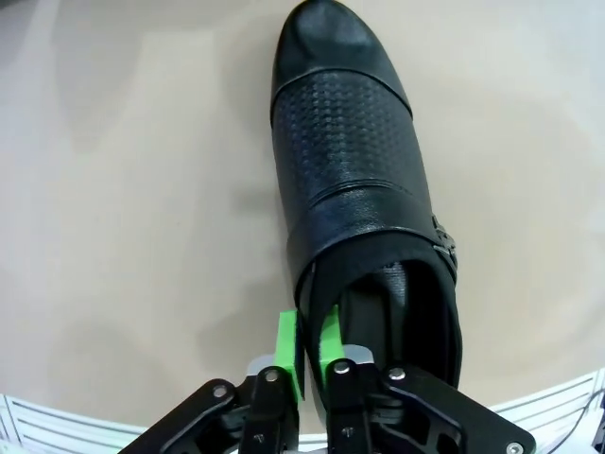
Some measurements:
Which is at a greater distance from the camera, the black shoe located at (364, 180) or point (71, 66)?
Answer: Point (71, 66).
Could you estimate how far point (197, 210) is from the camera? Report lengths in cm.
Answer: Approximately 20.5cm.
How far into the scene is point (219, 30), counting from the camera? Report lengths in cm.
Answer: Approximately 19.9cm.
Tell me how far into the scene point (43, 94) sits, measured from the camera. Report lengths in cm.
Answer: Approximately 18.7cm.
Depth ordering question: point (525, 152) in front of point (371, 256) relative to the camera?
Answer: No.
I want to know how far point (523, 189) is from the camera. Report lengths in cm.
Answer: Approximately 22.8cm.
